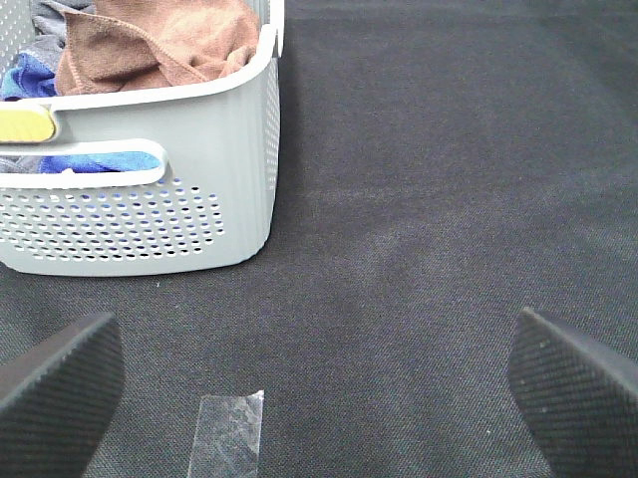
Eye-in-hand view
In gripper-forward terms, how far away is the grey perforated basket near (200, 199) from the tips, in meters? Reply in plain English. It's 0.229 m.
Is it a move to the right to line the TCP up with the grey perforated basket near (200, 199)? no
